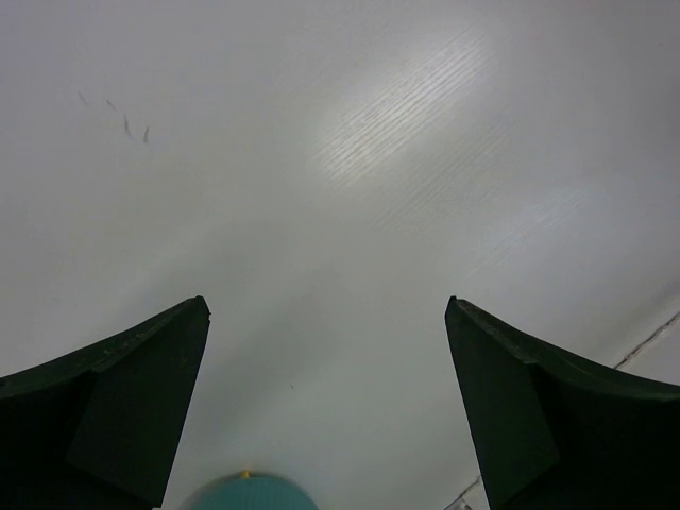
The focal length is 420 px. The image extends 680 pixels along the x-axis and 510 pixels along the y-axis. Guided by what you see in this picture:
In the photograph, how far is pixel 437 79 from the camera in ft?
1.219

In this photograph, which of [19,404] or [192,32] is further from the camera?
[192,32]

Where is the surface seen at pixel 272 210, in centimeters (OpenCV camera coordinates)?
(-6.4, -4.0, 37.1)

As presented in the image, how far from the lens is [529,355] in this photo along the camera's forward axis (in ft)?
0.296

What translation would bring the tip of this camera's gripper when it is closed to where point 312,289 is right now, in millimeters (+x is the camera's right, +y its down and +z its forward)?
(-22, 13, 235)

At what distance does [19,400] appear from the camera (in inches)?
2.52

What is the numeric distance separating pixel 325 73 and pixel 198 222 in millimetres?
171

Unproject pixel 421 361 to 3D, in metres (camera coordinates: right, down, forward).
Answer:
(0.075, 0.103, 0.406)

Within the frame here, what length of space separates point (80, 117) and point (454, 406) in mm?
431

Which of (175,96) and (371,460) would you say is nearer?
(175,96)

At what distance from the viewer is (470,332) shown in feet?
0.401

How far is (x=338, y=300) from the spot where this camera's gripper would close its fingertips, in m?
0.240

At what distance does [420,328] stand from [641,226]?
245 millimetres

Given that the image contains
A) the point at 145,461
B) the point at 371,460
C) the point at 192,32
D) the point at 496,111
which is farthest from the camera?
the point at 371,460

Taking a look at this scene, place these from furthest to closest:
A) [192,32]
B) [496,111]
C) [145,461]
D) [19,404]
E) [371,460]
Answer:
[371,460] > [496,111] > [192,32] > [145,461] > [19,404]

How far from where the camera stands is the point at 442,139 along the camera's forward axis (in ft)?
1.244

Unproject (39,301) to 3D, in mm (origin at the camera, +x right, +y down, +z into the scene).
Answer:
(-265, 40, 359)

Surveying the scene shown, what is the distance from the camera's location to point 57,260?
1.171ft

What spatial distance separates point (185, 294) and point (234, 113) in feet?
0.543

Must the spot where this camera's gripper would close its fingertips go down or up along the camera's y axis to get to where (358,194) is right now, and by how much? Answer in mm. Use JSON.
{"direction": "up", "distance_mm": 73}

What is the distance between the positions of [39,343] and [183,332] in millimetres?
327

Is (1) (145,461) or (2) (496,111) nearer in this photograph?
(1) (145,461)

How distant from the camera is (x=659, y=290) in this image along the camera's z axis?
0.423 meters

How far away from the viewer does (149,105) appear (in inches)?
13.73

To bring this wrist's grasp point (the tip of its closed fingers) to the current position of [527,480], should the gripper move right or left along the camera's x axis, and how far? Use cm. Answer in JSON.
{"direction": "right", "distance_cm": 4.5}

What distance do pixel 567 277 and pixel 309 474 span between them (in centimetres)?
32.1

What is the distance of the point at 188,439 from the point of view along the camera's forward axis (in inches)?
15.39
